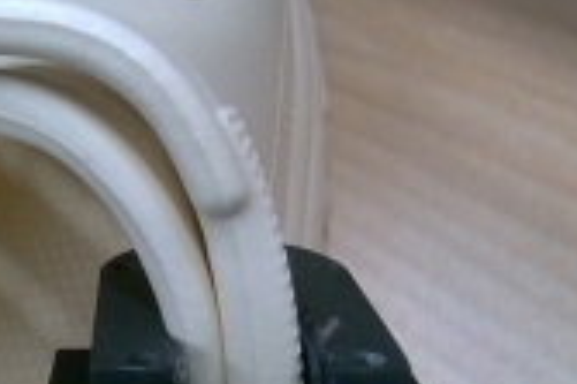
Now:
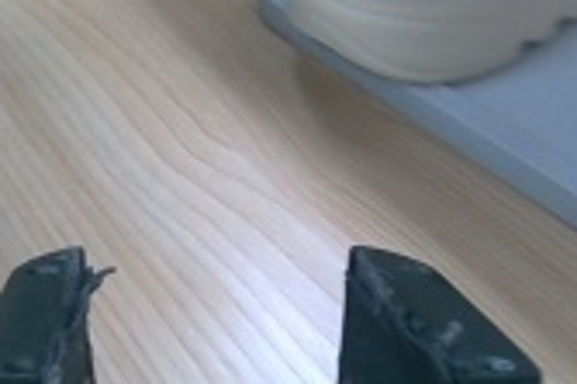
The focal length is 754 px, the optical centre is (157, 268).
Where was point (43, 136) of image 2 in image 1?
hidden
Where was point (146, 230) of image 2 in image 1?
hidden
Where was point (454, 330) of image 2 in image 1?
on the gripper
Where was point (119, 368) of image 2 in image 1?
hidden
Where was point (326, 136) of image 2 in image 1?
out of view
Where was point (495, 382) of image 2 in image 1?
on the gripper
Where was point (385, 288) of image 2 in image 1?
on the gripper
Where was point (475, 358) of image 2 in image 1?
on the gripper
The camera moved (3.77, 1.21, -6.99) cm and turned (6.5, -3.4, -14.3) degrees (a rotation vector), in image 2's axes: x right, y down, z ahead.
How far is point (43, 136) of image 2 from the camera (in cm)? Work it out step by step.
In image 1: hidden, so can't triangulate
Depth by eye ≈ 29.2 cm
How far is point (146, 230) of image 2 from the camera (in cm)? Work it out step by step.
In image 1: hidden, so can't triangulate
Depth by eye ≈ 25.3 cm
